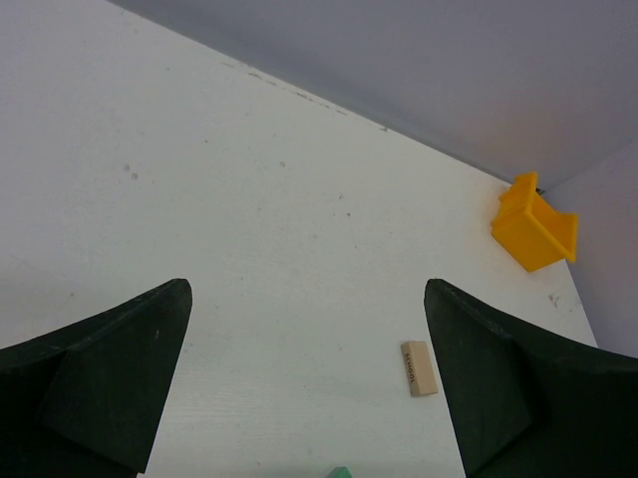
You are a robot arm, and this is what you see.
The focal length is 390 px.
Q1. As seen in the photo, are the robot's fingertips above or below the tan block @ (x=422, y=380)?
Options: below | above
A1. above

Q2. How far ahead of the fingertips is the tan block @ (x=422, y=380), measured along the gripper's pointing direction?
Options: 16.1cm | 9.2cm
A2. 9.2cm

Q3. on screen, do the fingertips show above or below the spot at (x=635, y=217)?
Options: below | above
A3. below

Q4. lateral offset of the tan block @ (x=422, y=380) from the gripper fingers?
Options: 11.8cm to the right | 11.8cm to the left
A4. 11.8cm to the right

